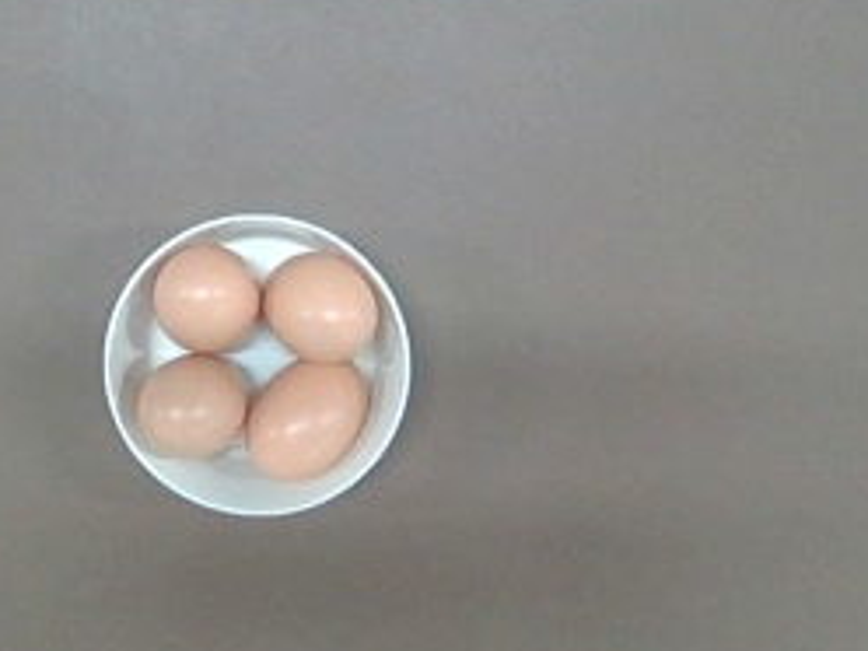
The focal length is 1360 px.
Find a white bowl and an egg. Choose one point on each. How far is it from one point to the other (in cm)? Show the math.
White bowl: pixel (229, 484), depth ≈ 53.7 cm
Egg: pixel (306, 421), depth ≈ 52.9 cm
Difference across the image ≈ 4.0 cm
Depth difference = 53.7 − 52.9 = 0.8 cm
Total distance = √(difference across the image² + depth difference²) = √(4.0² + 0.8²) = 4.1 cm
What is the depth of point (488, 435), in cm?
57.6
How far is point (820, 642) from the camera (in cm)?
58.8
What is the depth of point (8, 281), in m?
0.568
